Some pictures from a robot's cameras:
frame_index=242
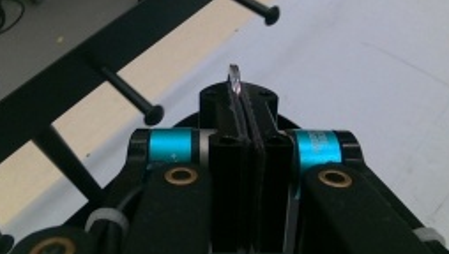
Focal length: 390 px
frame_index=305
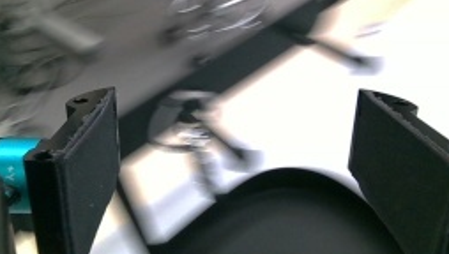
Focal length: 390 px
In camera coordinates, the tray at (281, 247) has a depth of 12.0 in.
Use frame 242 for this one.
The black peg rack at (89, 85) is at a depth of 6.3 in.
